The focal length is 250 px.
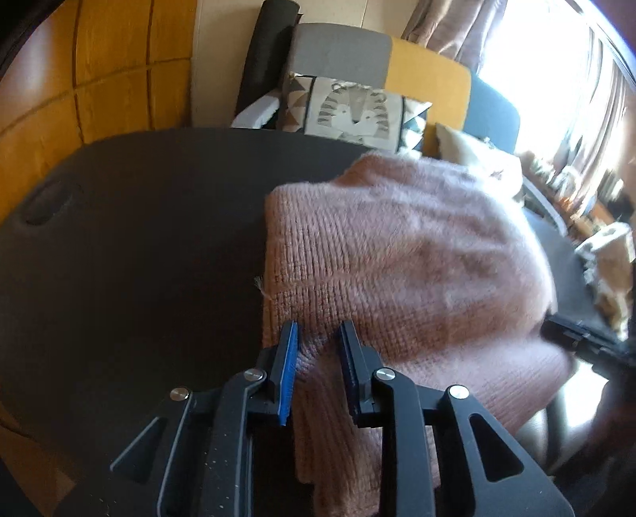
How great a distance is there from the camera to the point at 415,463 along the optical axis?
0.04m

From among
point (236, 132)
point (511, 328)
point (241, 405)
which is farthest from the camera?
point (236, 132)

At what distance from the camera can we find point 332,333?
116 mm

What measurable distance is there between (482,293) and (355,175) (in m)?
0.14

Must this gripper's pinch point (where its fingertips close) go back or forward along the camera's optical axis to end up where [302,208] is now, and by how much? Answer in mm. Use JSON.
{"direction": "forward", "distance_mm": 35}

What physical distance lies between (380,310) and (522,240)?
6.08 inches

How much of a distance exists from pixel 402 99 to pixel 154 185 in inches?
32.78

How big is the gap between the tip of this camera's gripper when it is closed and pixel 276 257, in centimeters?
4.7

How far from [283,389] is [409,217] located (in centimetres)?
14.1

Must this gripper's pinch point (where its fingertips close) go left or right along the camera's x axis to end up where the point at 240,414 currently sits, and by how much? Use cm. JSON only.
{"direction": "left", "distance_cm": 2.0}

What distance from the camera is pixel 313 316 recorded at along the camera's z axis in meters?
0.12

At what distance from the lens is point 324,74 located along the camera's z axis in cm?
70.4

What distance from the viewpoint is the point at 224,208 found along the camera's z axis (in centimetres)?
23.8

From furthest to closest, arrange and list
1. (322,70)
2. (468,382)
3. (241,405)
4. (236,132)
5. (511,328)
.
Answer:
1. (322,70)
2. (236,132)
3. (511,328)
4. (468,382)
5. (241,405)

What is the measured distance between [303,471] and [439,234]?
0.17 metres

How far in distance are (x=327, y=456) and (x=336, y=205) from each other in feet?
0.49

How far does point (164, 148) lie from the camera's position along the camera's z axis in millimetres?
327

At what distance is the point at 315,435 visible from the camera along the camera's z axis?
0.09 metres

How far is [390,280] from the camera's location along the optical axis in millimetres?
134

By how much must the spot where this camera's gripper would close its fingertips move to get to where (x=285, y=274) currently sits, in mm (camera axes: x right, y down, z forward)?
(-15, -31, 3)

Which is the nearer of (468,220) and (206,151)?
(468,220)

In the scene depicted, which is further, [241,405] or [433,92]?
[433,92]

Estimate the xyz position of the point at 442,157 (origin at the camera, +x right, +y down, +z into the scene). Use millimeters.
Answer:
(497, -422, 783)

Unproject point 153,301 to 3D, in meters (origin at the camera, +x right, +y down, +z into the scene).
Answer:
(-0.126, 0.027, 0.162)

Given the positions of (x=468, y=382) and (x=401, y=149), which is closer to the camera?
(x=468, y=382)

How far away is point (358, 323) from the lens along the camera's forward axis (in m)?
0.12

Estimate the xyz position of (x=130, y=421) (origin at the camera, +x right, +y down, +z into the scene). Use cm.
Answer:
(-12.3, 10.4, 10.5)
